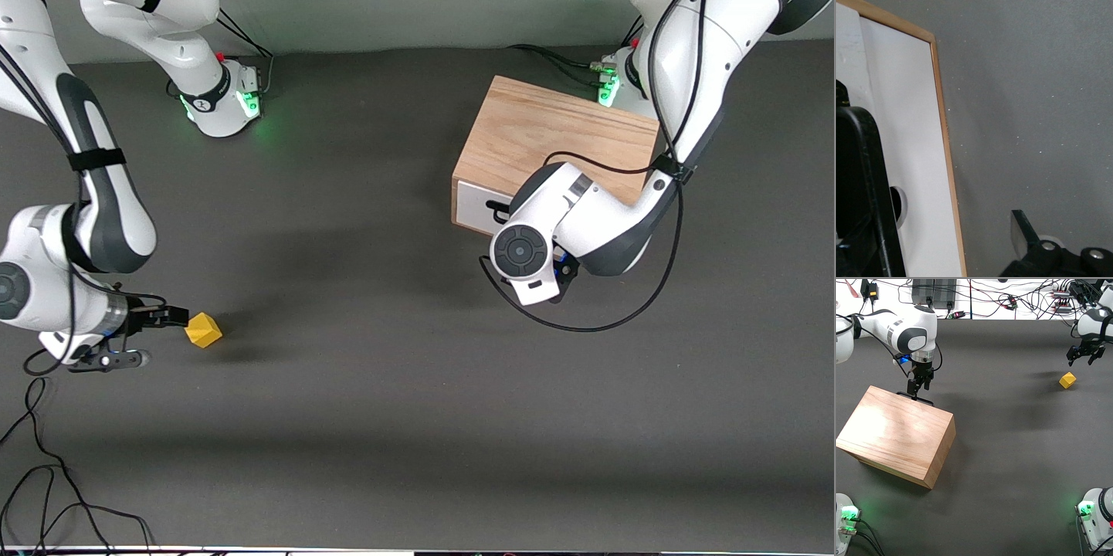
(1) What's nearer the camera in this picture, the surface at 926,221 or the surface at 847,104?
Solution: The surface at 847,104
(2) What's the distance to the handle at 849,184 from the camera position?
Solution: 13.9 centimetres
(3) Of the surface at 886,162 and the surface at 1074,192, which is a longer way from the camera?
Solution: The surface at 1074,192
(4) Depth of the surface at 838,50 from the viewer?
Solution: 15.1 centimetres
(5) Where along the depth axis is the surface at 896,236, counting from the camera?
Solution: 13.4 centimetres
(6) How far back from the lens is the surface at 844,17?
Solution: 15.5 centimetres
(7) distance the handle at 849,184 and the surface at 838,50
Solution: 9.4 centimetres
